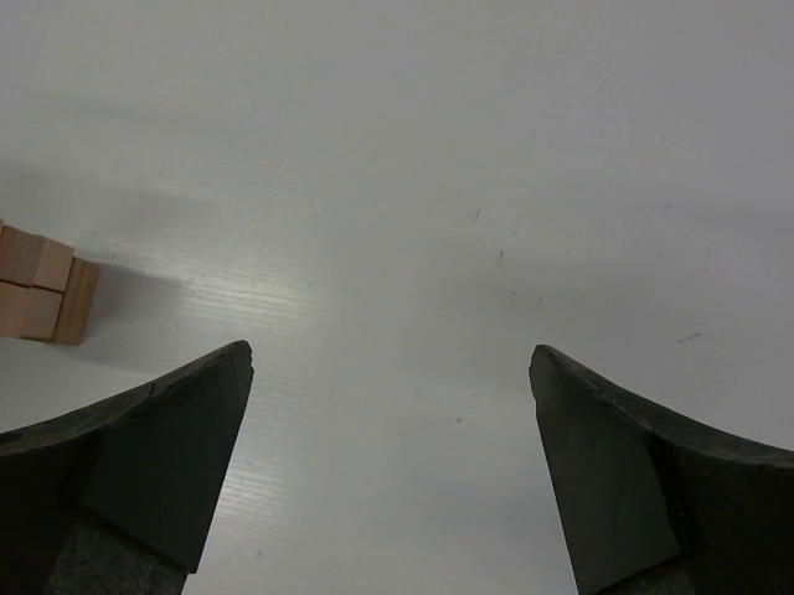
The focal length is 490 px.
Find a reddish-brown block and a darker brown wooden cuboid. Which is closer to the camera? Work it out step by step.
Reddish-brown block: pixel (83, 275), depth ≈ 33.6 cm
Darker brown wooden cuboid: pixel (47, 285), depth ≈ 30.3 cm
Depths: 30.3 < 33.6
Closer: darker brown wooden cuboid
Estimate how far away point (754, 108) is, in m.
0.384
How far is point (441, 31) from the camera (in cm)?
38.9
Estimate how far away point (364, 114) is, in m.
0.376
